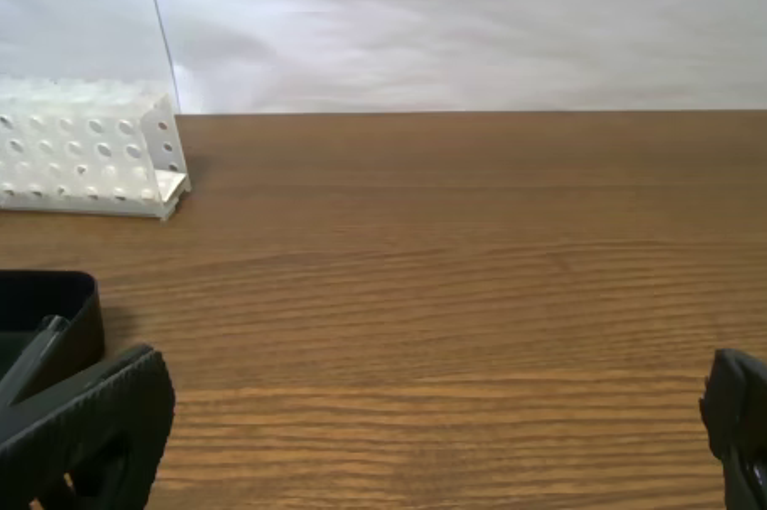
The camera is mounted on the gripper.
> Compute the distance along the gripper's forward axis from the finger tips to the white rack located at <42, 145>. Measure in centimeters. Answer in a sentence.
Looking down the gripper's axis, the fingertips are behind the white rack located at <42, 145> by 30.7 cm.
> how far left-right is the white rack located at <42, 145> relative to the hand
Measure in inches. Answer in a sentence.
To line the gripper up with the white rack located at <42, 145>, it needs to move 11.8 in left.
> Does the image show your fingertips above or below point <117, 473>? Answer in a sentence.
In the image, the fingertips are above point <117, 473>.
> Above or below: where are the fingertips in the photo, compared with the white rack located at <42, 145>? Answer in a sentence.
In the photo, the fingertips are below the white rack located at <42, 145>.
